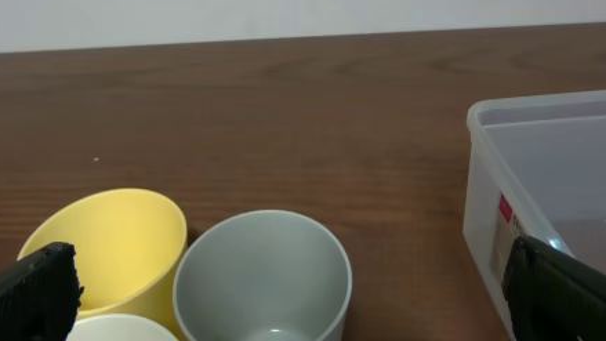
> In the camera image, with column numbers increasing rightward, does the yellow cup @ x=123, y=225 have a smaller or larger column number than the gripper?
smaller
> If this photo were printed on thin paper and viewed from the printed side, on which side would the yellow cup @ x=123, y=225 be: left or right?
left
